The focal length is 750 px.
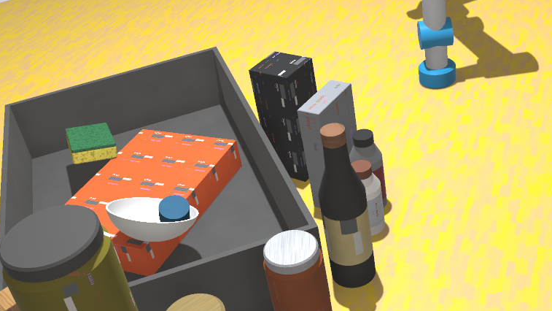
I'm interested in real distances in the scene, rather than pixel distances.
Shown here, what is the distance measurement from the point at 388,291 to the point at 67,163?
0.69 meters

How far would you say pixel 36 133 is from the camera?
1397 mm

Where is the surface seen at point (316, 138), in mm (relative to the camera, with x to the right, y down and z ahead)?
(57, -24, 1070)

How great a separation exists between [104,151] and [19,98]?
50.7cm

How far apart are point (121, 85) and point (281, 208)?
452 millimetres

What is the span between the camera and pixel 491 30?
5.082 feet

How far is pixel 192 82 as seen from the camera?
1.44 metres

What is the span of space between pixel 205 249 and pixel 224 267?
0.20 m

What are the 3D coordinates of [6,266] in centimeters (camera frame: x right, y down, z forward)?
(-20.3, 8.4, 56.5)

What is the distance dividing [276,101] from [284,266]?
0.36 meters

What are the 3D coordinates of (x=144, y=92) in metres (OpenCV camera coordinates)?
(-0.248, -0.119, 1.417)

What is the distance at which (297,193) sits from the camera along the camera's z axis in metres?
0.99

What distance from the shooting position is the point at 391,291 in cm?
97.8

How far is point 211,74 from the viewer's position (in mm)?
1436

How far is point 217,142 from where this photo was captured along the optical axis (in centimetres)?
125.3

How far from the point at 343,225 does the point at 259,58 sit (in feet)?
2.48

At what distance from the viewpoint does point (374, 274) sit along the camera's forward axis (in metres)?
1.00

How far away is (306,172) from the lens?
1.21 m
